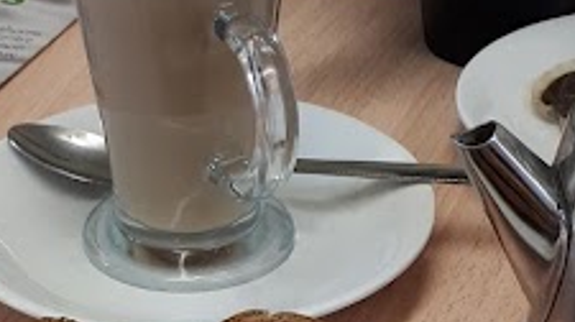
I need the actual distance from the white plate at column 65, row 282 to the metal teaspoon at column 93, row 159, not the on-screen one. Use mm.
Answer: 63mm.
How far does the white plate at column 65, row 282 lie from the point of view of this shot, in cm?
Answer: 69.7cm.
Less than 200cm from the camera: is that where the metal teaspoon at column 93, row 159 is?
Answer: Yes.
